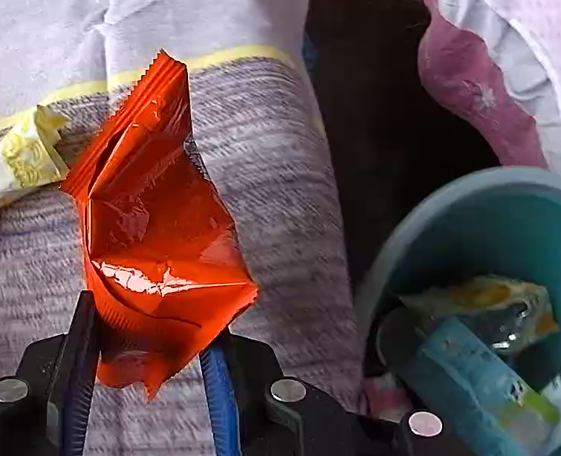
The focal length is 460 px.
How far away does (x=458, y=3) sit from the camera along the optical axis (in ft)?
1.506

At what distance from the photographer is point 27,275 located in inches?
8.26

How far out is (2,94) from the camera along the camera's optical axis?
0.263 meters

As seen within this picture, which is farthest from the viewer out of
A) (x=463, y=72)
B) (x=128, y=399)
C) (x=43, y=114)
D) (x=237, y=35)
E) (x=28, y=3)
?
(x=463, y=72)

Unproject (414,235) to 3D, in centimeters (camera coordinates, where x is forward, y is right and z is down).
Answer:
(25.5, 7.8, 0.5)

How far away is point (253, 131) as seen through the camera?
22.9 centimetres

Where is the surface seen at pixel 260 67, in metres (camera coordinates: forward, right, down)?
(0.246, -0.009, -0.089)

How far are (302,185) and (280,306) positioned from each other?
59mm

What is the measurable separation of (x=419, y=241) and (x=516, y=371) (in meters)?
0.145

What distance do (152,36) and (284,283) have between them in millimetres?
174

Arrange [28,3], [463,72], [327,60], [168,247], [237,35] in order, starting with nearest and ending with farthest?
[168,247] < [237,35] < [28,3] < [463,72] < [327,60]

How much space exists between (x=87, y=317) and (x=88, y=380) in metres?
0.016

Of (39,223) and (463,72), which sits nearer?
(39,223)

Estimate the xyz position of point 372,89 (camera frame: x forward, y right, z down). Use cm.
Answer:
(91.8, 20.4, -28.0)

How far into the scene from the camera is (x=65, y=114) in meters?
0.242

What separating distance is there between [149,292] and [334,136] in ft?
2.727

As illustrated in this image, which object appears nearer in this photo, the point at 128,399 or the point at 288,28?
the point at 128,399

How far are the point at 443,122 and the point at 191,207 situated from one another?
845mm

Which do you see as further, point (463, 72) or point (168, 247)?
point (463, 72)

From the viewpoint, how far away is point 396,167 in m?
0.852

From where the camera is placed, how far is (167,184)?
0.402 feet

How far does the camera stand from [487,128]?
1.857 feet

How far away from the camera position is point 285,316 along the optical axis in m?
0.194
